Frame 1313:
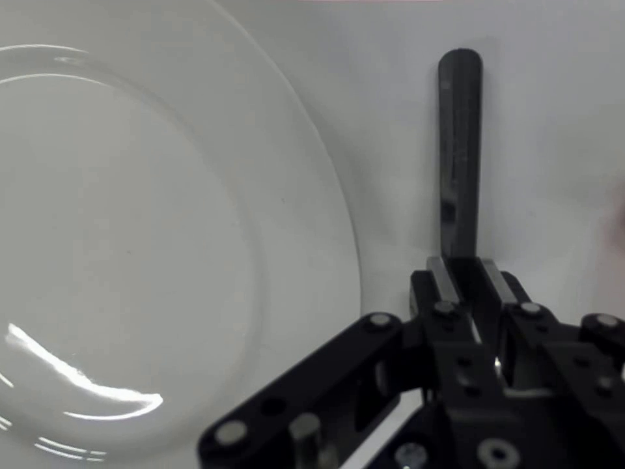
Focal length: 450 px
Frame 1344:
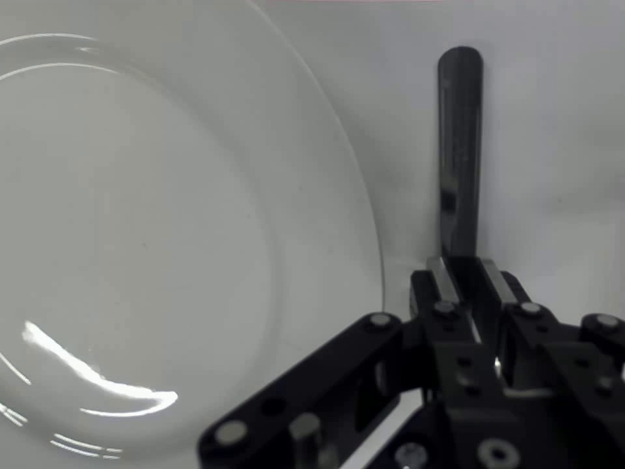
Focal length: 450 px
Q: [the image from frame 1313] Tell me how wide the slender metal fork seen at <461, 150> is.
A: 1.5cm
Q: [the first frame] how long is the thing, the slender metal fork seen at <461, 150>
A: 7.5cm
